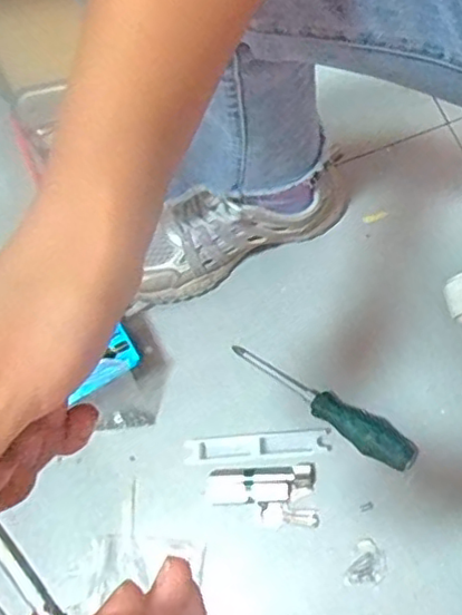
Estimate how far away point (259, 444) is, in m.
0.59
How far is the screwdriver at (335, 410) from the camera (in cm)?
60.6
